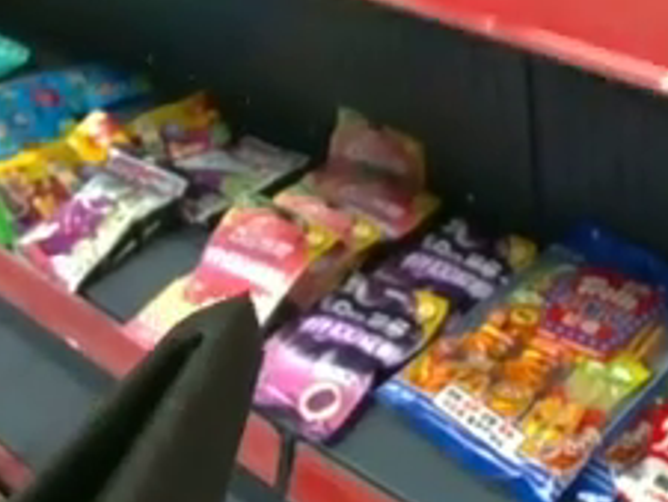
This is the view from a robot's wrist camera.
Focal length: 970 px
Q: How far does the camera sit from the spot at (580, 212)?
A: 32.1in
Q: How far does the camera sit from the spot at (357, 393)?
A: 28.8in
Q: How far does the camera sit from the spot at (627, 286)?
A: 28.9in
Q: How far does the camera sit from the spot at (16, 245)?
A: 38.4in
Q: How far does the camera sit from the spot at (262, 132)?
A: 44.1in
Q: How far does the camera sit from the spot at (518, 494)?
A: 25.0in
